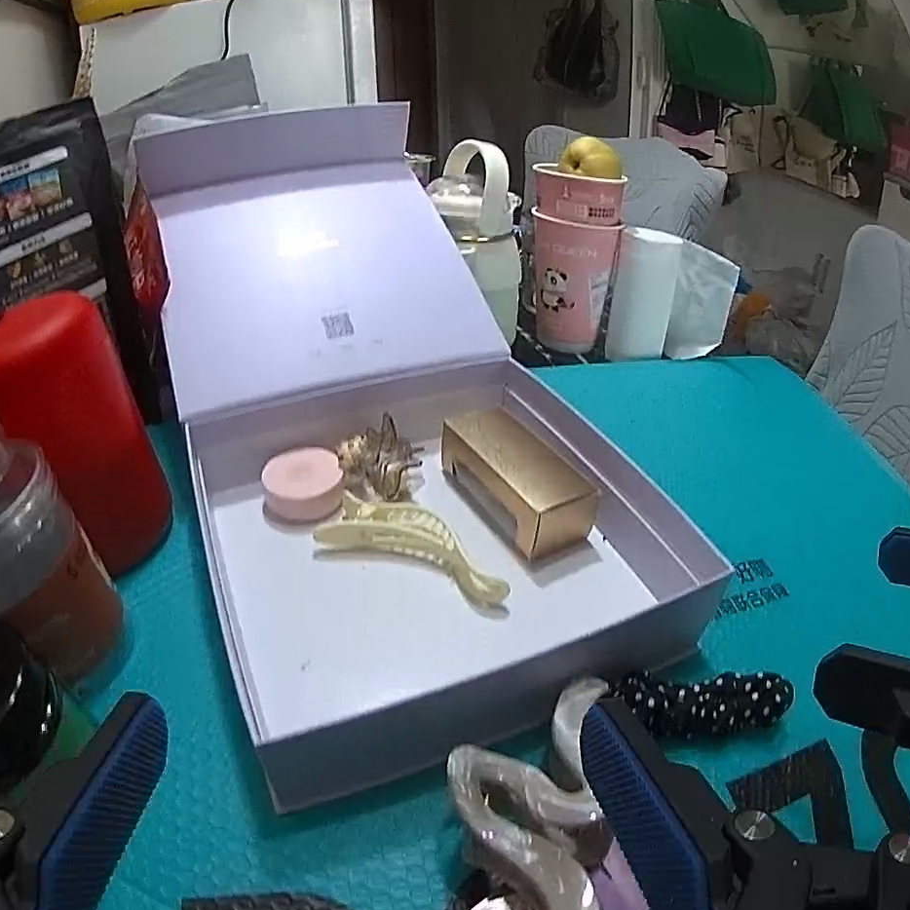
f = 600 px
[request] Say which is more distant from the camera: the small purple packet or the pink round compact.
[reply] pink round compact
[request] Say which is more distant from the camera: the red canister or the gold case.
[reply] gold case
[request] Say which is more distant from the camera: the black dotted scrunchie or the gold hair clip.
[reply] gold hair clip
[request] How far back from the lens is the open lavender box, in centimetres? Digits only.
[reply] 20.9
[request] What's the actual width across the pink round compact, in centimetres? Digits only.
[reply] 4.8
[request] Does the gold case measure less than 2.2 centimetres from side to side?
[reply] no
